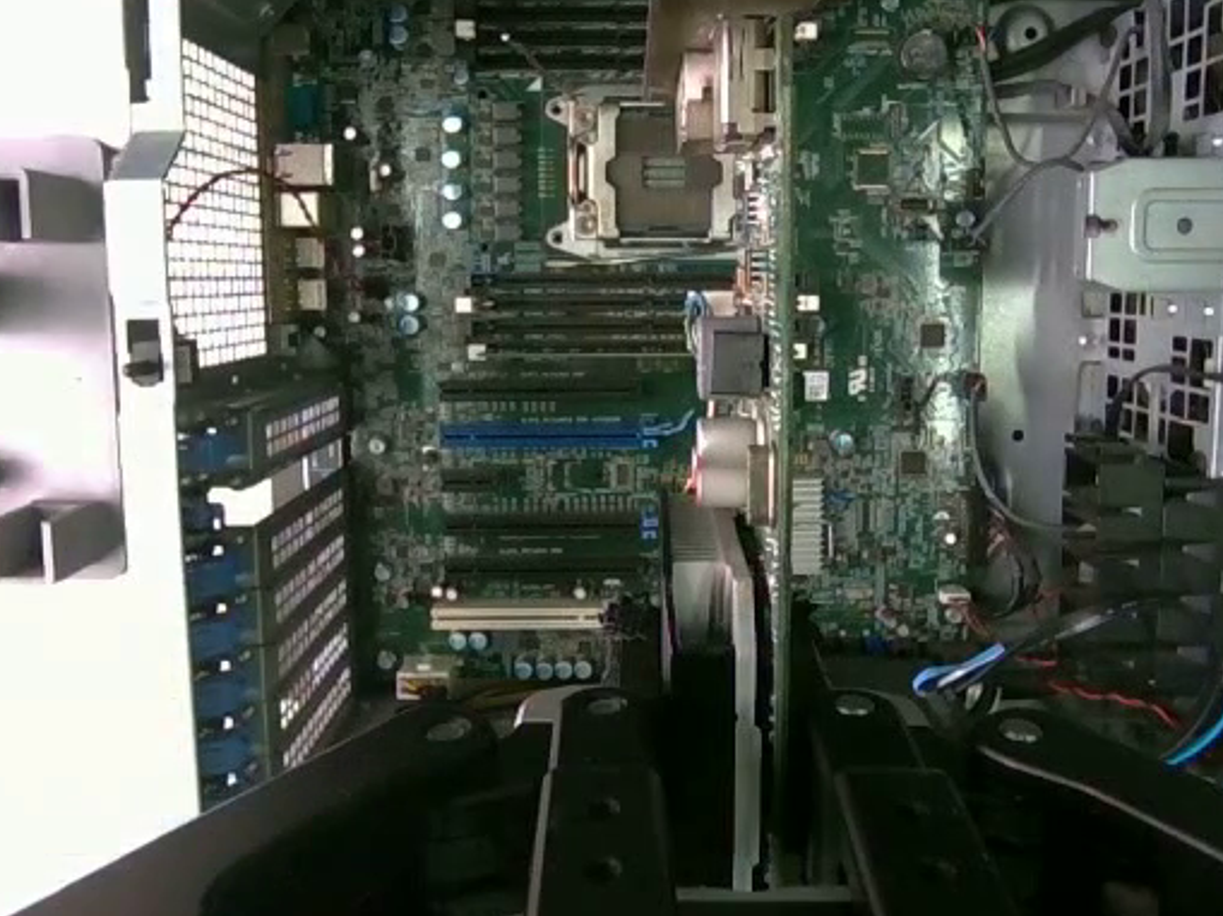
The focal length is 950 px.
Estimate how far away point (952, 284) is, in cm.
42.5
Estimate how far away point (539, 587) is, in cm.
43.3
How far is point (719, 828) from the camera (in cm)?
11.6
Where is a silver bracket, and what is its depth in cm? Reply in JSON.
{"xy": [1173, 222], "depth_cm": 34.5}
